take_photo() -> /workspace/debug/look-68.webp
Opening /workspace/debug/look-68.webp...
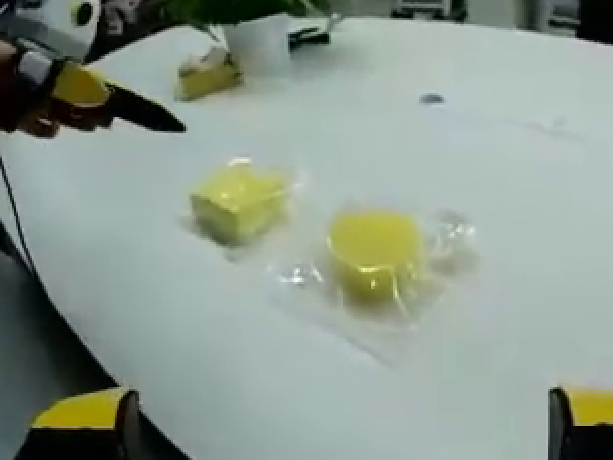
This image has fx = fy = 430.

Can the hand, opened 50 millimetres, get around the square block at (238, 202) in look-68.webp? No
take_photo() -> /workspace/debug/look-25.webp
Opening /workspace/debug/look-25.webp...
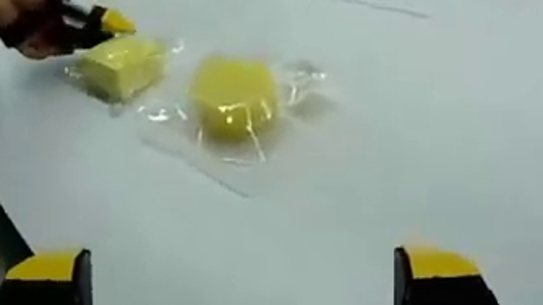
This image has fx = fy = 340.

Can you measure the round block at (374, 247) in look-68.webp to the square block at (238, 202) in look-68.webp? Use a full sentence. The round block at (374, 247) in look-68.webp and the square block at (238, 202) in look-68.webp are 151 millimetres apart.
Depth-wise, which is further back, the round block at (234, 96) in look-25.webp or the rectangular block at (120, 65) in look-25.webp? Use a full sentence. From the camera's viewpoint, the farther of the round block at (234, 96) in look-25.webp and the rectangular block at (120, 65) in look-25.webp is the rectangular block.
